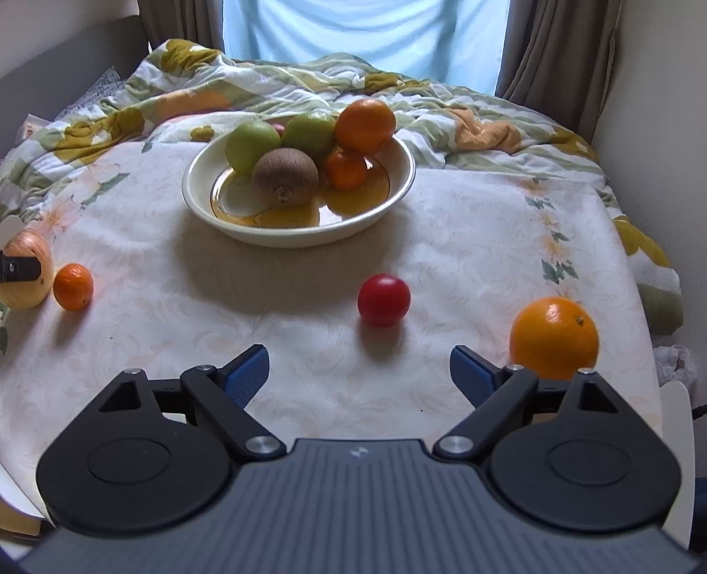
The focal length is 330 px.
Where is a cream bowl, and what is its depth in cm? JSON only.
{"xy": [248, 230], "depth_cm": 19.9}
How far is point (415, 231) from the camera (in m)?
0.26
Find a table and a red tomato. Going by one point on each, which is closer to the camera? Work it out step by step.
Table: pixel (464, 230), depth ≈ 26.0 cm
Red tomato: pixel (383, 299), depth ≈ 18.6 cm
Depths: 18.6 < 26.0
Closer to the camera: red tomato
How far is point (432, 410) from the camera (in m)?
0.16
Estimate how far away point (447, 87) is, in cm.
99.8
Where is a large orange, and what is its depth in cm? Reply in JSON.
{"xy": [554, 337], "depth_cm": 14.9}
